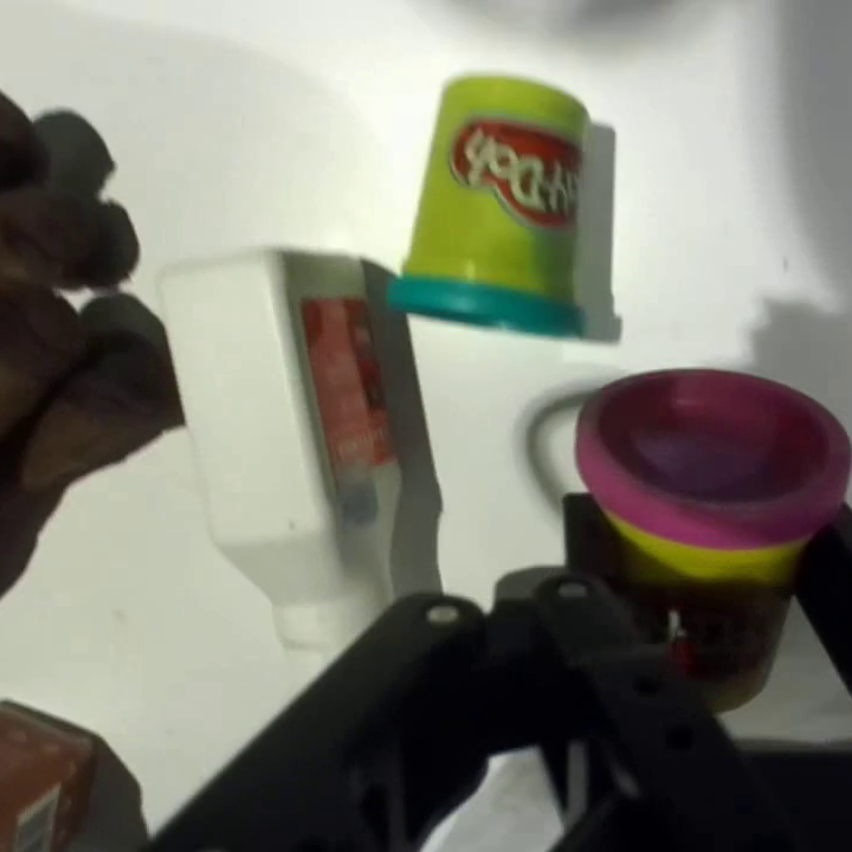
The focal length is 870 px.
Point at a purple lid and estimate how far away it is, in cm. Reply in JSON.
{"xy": [715, 457], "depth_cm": 17.1}
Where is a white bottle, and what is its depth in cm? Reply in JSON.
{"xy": [268, 311], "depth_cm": 19.9}
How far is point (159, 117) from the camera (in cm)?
25.1
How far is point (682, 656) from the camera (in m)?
0.159
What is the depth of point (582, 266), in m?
0.240
